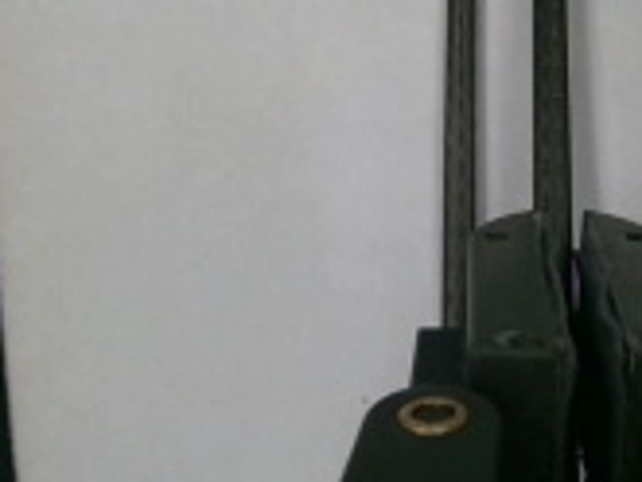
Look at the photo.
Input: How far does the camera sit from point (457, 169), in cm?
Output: Roughly 12.4 centimetres.
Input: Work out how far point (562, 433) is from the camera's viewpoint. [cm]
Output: Roughly 7.2 centimetres.
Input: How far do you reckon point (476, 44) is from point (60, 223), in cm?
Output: Roughly 6.9 centimetres.
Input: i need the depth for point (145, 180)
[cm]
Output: Roughly 13.6 centimetres.
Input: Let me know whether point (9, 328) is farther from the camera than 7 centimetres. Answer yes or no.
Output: Yes.
